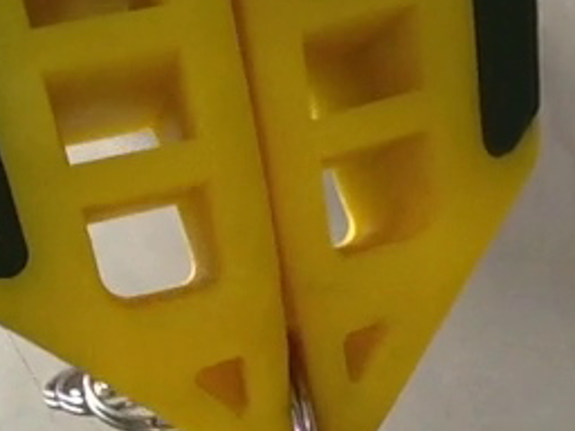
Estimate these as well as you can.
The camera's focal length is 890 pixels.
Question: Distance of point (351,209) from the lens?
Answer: Its depth is about 8.7 cm.

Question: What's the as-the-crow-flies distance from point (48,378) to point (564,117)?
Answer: About 33.0 cm.

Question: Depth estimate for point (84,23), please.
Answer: I'd say 6.5 cm.

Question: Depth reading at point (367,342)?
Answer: 8.3 cm.

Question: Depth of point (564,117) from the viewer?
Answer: Around 52.9 cm.

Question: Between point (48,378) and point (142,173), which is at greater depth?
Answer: Point (48,378), it's more distant.

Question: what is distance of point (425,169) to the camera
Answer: 7.8 cm, roughly.

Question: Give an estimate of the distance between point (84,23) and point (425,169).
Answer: 3.2 cm or so.

